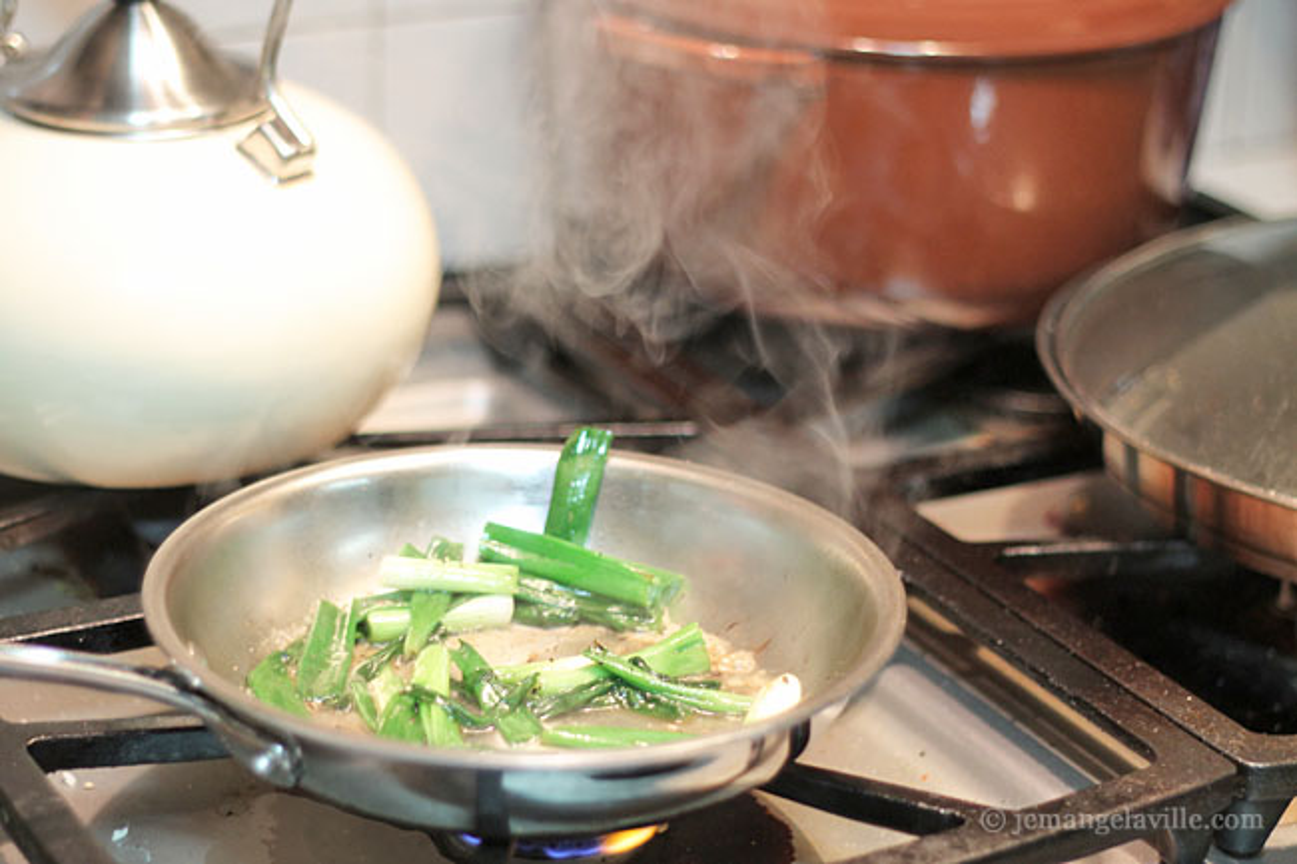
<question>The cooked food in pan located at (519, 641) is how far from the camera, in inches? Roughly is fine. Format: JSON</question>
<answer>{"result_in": 26}</answer>
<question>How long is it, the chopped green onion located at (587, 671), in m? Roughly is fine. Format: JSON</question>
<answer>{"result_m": 0.05}</answer>
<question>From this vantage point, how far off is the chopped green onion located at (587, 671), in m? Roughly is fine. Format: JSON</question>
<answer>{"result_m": 0.64}</answer>
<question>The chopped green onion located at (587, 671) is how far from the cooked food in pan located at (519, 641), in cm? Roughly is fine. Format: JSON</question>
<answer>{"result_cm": 4}</answer>
